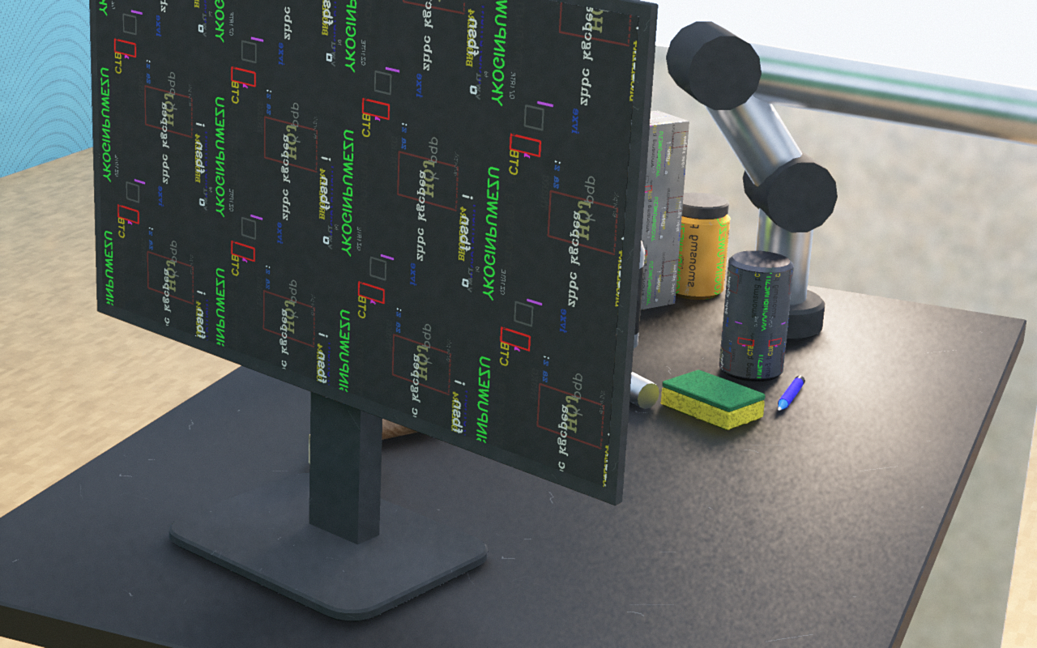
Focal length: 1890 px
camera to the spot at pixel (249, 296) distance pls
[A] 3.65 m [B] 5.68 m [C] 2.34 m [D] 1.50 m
[D]
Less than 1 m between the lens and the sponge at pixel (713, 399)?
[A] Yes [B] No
[B]
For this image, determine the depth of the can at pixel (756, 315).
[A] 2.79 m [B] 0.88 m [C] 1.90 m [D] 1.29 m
[C]
